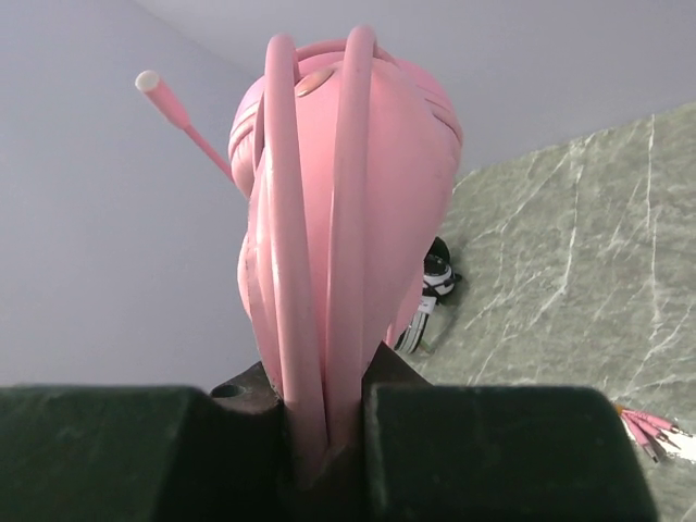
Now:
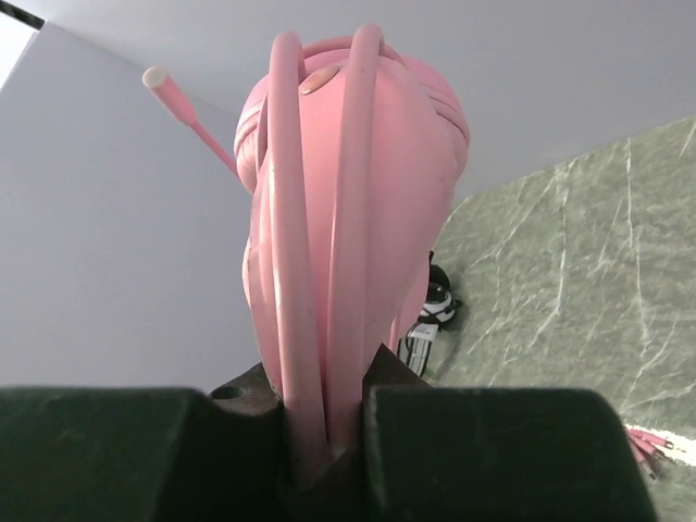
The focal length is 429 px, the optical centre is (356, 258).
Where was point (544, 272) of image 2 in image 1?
[551, 249]
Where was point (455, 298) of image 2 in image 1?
[454, 272]
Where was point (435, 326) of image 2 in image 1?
[433, 299]
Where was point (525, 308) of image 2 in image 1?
[529, 285]
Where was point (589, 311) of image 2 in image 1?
[598, 291]
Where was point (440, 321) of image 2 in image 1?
[439, 294]
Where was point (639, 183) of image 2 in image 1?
[661, 162]
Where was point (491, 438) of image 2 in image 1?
on the gripper
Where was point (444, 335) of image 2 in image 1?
[441, 309]
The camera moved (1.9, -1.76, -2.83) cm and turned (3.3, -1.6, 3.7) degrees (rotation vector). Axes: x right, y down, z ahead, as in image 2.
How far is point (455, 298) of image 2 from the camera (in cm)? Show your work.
Match in image 1: (454, 272)
Lens distortion: small
Without the rotation = (454, 272) rotated by (-3.3, 1.6, -3.7) degrees = (469, 290)
Disparity in x = 469 − 455 = 14 px
Pixels from centre = 469 − 356 = 113 px
Depth = (focal length × move right − pixels from centre × move ahead) / disparity = (429 × 1.9 − 113 × (-2.83)) / 14 = (815.1 − (-319.79)) / 14 = 1134.89 / 14 = 81.1 cm
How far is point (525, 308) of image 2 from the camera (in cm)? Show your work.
Match in image 1: (529, 285)
Lens distortion: small
Without the rotation = (529, 285) rotated by (-3.3, 1.6, -3.7) degrees = (546, 299)
Disparity in x = 546 − 525 = 21 px
Pixels from centre = 546 − 356 = 190 px
Depth = (focal length × move right − pixels from centre × move ahead) / disparity = (429 × 1.9 − 190 × (-2.83)) / 21 = (815.1 − (-537.7)) / 21 = 1352.8 / 21 = 64.4 cm
